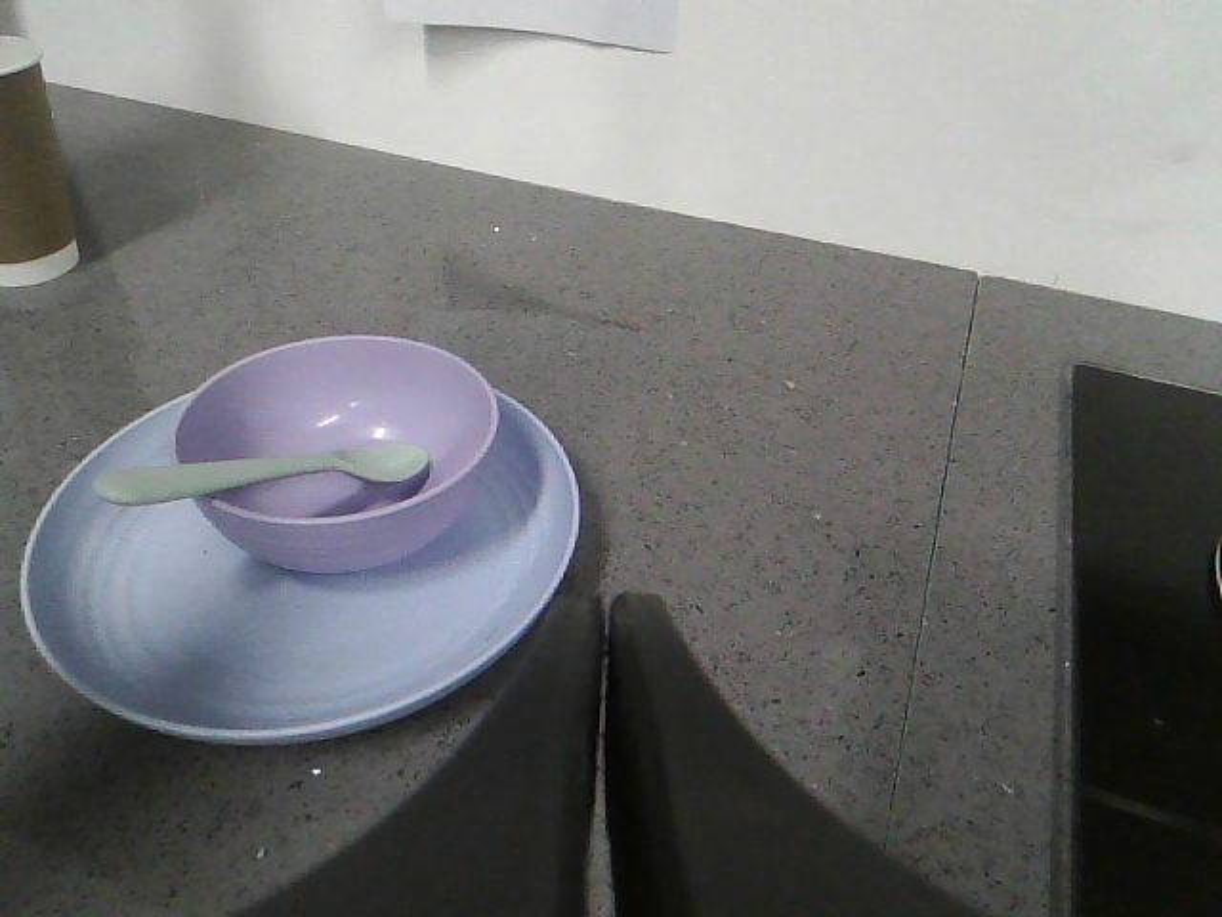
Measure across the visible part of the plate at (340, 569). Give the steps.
Real size ≈ 20.6 cm
Opposite edges: (21, 571), (565, 568)
Size in pixels = sqrt((565 - 21)^2 + (571 - 568)^2) = 544 px
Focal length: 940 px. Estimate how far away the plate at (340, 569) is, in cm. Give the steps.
Depth = focal length * real size / size in pixels = 940 * 20.6 / 544 = 35.6 cm
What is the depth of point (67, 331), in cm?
54.5
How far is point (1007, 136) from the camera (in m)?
0.599
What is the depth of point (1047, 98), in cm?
57.9
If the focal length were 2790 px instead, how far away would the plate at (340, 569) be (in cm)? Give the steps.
Depth = focal length * real size / size in pixels = 2790 * 20.6 / 544 = 105.7 cm
